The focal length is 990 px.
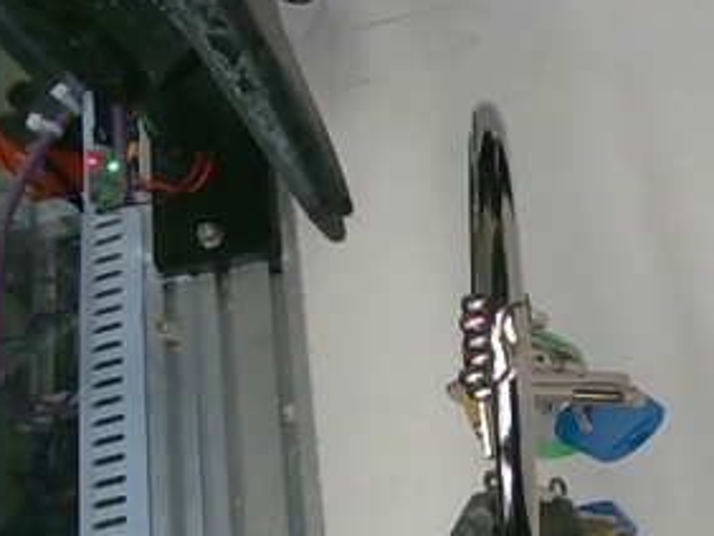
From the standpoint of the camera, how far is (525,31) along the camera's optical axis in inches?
22.77

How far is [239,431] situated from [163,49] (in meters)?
0.188

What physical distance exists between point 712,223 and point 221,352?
0.265 m

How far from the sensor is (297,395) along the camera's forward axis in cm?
51.5

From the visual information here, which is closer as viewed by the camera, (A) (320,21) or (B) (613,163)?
(B) (613,163)

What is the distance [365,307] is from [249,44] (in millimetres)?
397

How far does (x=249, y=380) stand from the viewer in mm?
528

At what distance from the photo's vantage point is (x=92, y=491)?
0.524 meters

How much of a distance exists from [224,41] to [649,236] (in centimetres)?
40.0

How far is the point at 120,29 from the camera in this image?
494mm

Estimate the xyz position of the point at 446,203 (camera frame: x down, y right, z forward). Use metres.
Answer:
(-0.034, 0.049, 0.539)

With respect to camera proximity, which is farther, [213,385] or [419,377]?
[213,385]

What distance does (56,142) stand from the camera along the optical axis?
0.647 m

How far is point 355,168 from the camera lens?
56.8cm

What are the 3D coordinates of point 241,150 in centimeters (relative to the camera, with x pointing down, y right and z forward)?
(-6.4, -6.2, 58.7)

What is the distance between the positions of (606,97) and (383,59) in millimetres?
134

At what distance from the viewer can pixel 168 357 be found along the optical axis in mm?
548

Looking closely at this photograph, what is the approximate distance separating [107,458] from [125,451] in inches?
0.41

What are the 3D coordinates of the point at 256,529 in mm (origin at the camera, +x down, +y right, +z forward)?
(129, -49, 487)

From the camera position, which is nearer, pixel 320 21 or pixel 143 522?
pixel 143 522

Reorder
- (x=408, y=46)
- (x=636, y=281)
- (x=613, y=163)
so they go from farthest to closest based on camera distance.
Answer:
(x=408, y=46), (x=613, y=163), (x=636, y=281)

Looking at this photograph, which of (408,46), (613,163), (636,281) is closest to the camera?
(636,281)

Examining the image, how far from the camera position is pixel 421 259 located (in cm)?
52.8
